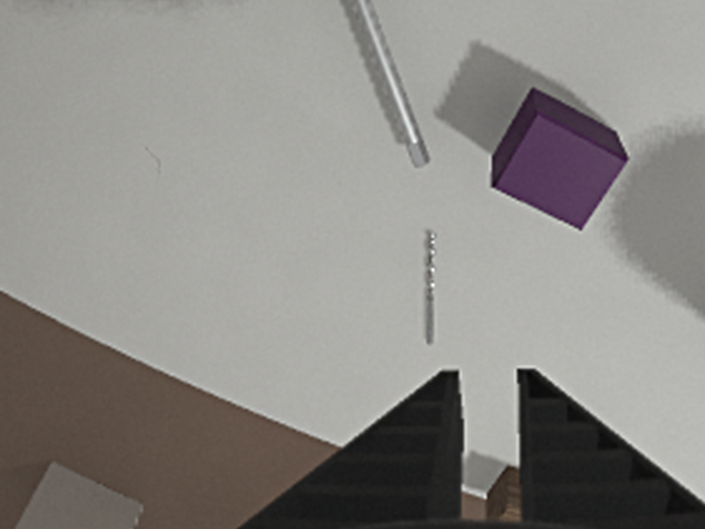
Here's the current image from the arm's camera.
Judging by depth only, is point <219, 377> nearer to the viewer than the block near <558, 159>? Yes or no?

no

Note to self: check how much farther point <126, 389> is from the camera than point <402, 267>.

118 cm

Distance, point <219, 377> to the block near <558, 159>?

22 cm

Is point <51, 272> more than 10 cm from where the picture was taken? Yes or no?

yes

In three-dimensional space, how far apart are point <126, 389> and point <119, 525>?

48 cm

